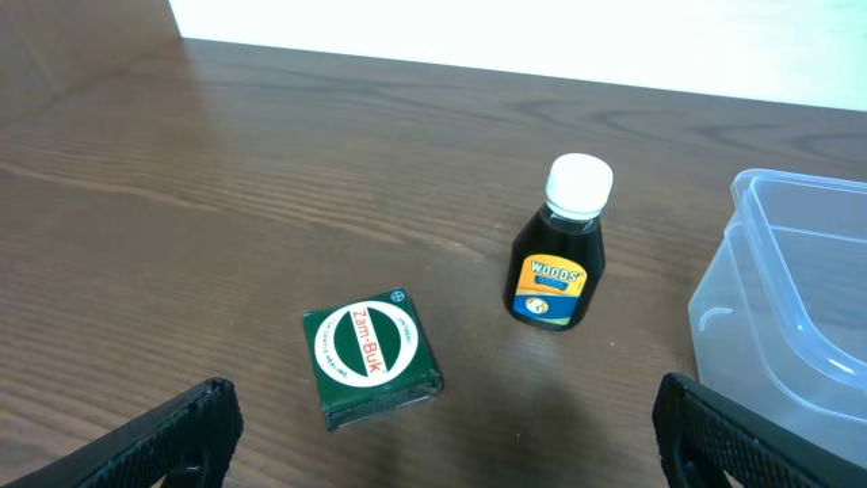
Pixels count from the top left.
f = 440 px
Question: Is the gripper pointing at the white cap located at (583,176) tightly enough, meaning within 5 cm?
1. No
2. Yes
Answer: 1.

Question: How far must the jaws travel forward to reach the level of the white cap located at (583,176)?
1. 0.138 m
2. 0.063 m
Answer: 1.

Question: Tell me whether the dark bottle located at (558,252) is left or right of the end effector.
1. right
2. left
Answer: 1.

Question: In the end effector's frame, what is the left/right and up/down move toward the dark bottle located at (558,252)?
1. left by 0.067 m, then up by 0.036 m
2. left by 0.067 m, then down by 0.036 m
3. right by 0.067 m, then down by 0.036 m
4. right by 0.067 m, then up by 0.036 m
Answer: 3.

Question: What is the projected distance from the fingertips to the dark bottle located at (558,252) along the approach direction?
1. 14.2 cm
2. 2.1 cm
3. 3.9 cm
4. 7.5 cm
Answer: 1.

